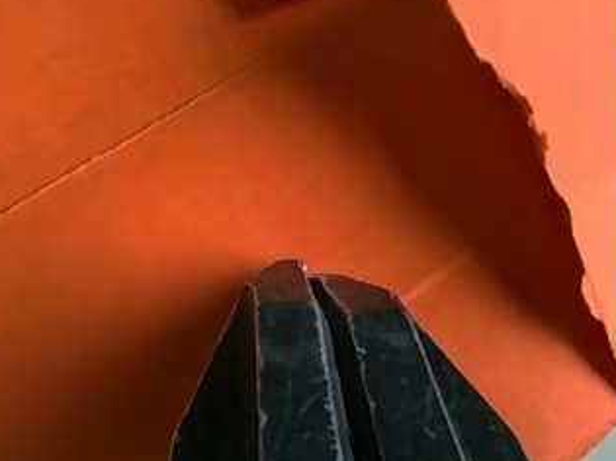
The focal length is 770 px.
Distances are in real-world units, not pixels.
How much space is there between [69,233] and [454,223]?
0.183ft

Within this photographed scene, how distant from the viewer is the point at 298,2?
127mm

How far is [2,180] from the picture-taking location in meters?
0.11

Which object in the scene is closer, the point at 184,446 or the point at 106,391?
the point at 184,446

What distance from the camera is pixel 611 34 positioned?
0.13 meters

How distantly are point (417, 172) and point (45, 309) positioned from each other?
0.188ft

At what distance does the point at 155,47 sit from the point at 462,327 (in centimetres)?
6.4

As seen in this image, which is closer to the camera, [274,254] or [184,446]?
[184,446]

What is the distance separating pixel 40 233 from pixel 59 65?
0.03 m

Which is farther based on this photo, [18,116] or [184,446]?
[18,116]

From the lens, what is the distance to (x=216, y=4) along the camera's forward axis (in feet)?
0.41

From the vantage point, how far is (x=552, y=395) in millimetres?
105

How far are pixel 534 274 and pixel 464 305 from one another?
1.2 centimetres

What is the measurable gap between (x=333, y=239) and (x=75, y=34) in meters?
0.05

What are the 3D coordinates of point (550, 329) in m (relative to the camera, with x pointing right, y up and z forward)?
(0.033, -0.014, 0.108)

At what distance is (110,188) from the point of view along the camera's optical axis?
112 mm

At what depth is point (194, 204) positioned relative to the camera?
112 mm

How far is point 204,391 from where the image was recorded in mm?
73

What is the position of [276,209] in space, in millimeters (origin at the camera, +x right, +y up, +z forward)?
(-5, 3, 112)

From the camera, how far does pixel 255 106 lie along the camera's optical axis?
11.9 cm

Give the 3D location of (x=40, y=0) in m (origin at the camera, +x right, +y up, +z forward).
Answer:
(-0.045, 0.038, 0.123)
